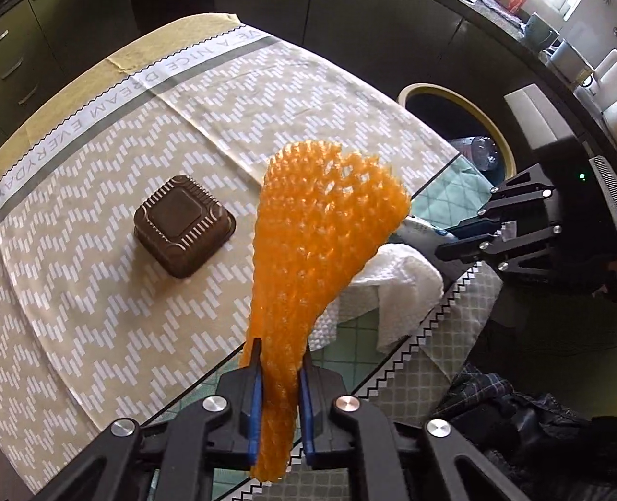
Depth reading at the spot at pixel 335,403?
7.3 cm
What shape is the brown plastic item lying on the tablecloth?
It is roughly square with rounded corners.
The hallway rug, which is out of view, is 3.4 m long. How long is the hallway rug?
The hallway rug is 3.4 m long.
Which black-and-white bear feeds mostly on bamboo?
The giant panda
Determine whether the spot at pixel 518,374 is positioned at a distance of less than 60 cm from the camera. Reply YES or NO.
NO
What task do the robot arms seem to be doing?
Clearing items off the table
Tell me how far into the scene the table at 89,297 sits, measured from the camera.
19.4 cm
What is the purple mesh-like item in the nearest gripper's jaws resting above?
It's orange, not purple; it's above the table.
